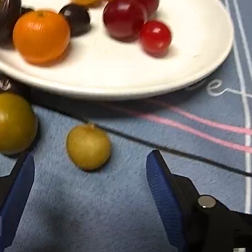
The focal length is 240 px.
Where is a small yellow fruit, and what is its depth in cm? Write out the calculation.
Pixel: (88, 147)
Opposite edges: (67, 135), (108, 159)
Size in pixels = sqrt((108 - 67)**2 + (159 - 135)**2) = 48 px
True size ~ 2.8 cm
Distance from the camera = focal length * true size / size in pixels = 240 * 2.8 / 48 = 14.0 cm
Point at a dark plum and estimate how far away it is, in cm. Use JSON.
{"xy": [3, 85], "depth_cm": 16.4}
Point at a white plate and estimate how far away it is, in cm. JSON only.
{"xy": [195, 58], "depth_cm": 19.1}
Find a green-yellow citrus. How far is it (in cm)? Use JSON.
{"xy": [7, 122], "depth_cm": 13.5}
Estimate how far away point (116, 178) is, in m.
0.14
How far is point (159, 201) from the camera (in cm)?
9.5
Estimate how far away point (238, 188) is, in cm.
12.3
